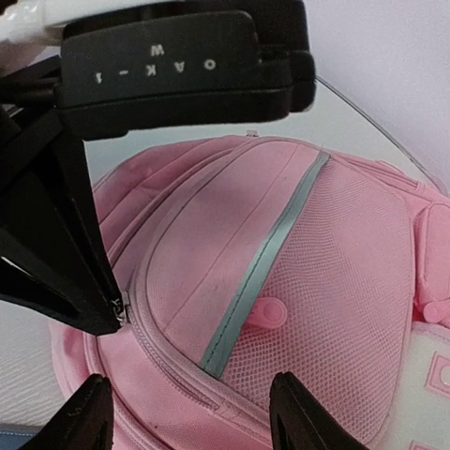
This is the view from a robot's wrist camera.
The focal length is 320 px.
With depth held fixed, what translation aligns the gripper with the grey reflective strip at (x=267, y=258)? Right by 3.4 centimetres, then up by 0.2 centimetres.
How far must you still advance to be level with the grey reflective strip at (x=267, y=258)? ~7.3 centimetres.
